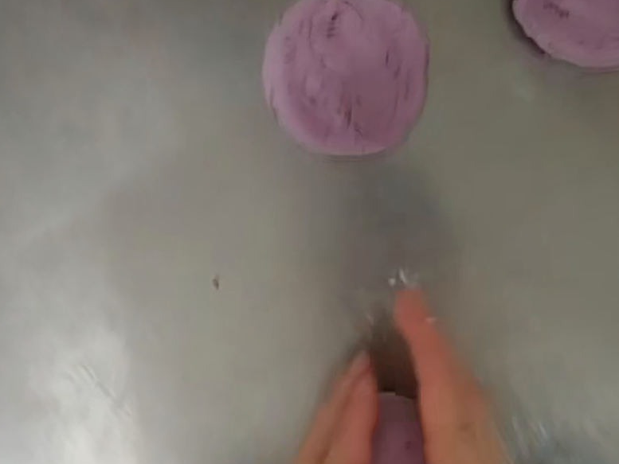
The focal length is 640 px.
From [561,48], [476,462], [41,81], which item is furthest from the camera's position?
[41,81]

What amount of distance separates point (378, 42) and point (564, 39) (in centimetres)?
8.3

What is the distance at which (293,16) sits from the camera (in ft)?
0.945

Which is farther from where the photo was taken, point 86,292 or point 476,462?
point 86,292

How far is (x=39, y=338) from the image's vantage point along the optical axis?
0.318m

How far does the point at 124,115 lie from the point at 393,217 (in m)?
0.147

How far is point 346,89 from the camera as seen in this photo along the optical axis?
0.290 meters

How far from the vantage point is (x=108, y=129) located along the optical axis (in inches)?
12.24

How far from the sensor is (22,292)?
318 millimetres

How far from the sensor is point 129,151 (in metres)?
0.314

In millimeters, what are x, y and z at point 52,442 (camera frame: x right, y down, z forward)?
(-127, 104, 319)

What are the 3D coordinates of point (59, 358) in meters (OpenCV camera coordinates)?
(-0.124, 0.063, 0.319)

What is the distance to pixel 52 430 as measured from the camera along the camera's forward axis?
1.046ft

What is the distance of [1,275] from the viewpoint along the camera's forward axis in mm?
318

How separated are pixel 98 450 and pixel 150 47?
0.656ft

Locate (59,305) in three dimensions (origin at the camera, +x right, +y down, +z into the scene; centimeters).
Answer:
(-12.4, 3.6, 31.8)

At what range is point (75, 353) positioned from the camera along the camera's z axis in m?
0.319

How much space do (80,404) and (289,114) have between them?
0.177 metres

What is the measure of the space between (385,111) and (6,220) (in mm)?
191

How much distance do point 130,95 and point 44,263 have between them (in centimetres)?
9.3

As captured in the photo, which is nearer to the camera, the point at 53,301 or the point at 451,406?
the point at 451,406

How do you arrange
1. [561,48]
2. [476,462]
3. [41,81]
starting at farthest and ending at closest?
[41,81]
[561,48]
[476,462]

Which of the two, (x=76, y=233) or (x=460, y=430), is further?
(x=76, y=233)
